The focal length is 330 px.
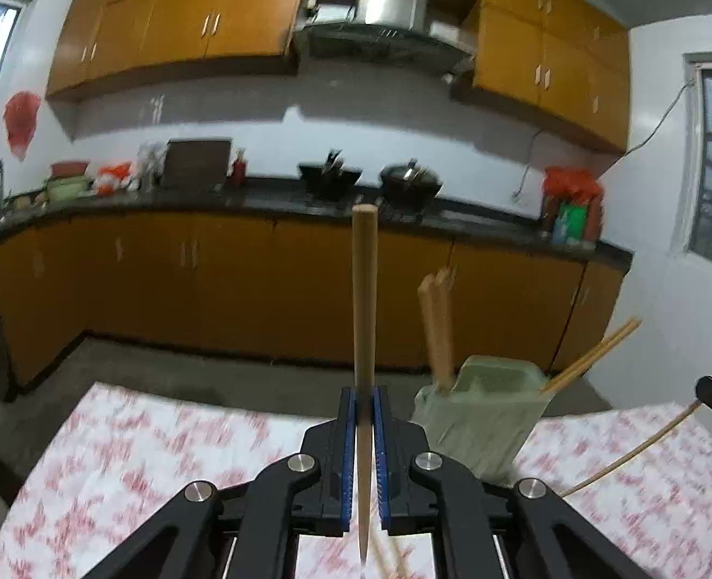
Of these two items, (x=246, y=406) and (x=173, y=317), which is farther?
(x=173, y=317)

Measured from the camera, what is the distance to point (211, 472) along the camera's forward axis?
1.002 ft

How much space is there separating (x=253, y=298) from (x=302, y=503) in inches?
57.20

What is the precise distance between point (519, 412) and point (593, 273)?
167.4 cm

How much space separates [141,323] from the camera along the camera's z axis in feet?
4.767

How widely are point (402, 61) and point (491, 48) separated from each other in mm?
485

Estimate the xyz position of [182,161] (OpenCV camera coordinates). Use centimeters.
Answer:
(-101.1, -76.3, 166.4)

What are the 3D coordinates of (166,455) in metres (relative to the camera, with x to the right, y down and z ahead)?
(-0.223, 0.189, 0.308)

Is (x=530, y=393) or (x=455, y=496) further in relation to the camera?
(x=530, y=393)

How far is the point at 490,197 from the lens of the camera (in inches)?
75.31

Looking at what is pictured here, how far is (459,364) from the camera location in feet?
5.383

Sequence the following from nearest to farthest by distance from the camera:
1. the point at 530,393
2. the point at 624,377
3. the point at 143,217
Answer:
the point at 530,393 < the point at 143,217 < the point at 624,377

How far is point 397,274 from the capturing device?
1453mm

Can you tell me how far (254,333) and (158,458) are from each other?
1.232 meters

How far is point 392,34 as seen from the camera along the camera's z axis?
1.193m

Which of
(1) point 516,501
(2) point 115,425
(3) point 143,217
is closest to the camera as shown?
(1) point 516,501

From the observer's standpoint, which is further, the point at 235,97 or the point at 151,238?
the point at 235,97

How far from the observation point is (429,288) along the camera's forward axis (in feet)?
0.693

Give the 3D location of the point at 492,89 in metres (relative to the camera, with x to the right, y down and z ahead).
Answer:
(0.671, -1.020, 1.361)

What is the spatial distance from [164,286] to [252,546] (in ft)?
5.289

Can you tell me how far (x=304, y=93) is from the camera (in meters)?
1.655

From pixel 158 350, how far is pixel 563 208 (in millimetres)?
2529

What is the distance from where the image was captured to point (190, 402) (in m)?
1.244
